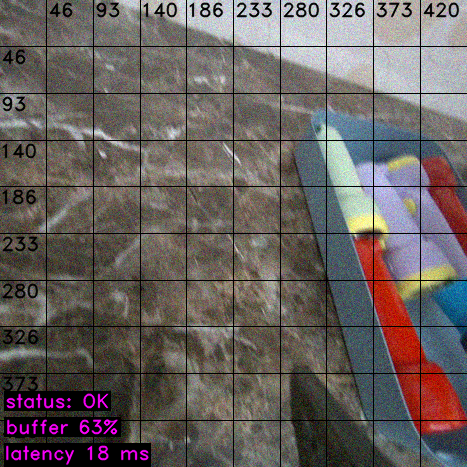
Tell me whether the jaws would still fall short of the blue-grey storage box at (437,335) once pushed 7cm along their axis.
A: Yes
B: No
A
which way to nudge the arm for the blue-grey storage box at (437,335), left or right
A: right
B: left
A
